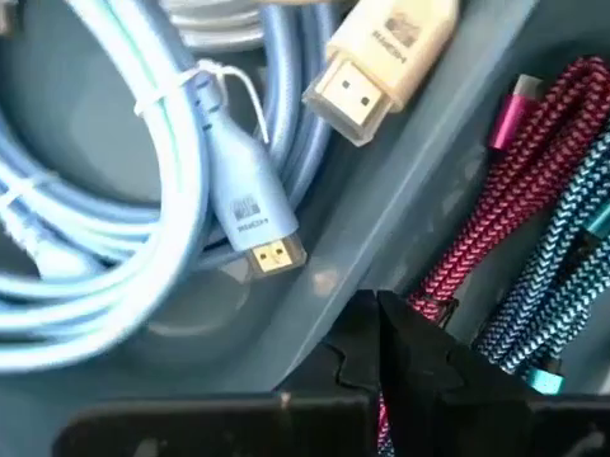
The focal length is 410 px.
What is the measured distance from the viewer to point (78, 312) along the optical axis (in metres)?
0.141

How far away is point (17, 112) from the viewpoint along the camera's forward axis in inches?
5.92

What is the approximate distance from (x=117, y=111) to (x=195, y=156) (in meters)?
0.051

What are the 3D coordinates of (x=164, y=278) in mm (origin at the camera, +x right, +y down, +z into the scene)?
(-42, 15, 127)

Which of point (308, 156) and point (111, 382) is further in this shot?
point (111, 382)

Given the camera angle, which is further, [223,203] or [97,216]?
[97,216]

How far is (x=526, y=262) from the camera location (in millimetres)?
136

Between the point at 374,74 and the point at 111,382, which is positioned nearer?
the point at 374,74

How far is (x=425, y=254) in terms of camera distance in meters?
0.146

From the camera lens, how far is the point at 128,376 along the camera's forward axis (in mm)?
164

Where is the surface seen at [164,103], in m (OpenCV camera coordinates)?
(-0.037, -0.033, 0.112)

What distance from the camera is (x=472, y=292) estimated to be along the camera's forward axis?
0.145m

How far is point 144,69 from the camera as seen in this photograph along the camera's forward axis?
0.111 metres

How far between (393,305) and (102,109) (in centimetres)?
12.0

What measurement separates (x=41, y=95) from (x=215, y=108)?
75 mm

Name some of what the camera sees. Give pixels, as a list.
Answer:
- divider wall (345,254)

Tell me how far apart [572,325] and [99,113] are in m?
0.177

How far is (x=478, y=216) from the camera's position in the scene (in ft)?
0.440
